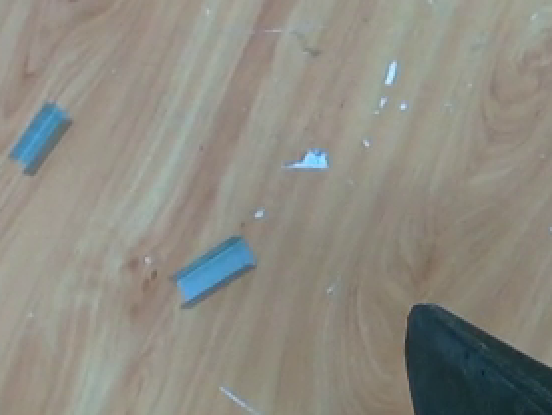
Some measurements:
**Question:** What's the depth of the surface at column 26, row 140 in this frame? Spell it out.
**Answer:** Thirty-four centimetres

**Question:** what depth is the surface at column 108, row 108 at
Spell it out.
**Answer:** Thirty-three centimetres

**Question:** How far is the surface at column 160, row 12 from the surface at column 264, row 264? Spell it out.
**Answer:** Twelve centimetres

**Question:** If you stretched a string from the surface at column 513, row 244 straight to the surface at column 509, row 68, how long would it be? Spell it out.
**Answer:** Six centimetres

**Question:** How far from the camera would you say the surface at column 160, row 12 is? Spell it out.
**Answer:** Thirty-three centimetres

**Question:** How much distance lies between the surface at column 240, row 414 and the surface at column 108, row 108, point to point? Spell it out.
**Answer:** Fourteen centimetres

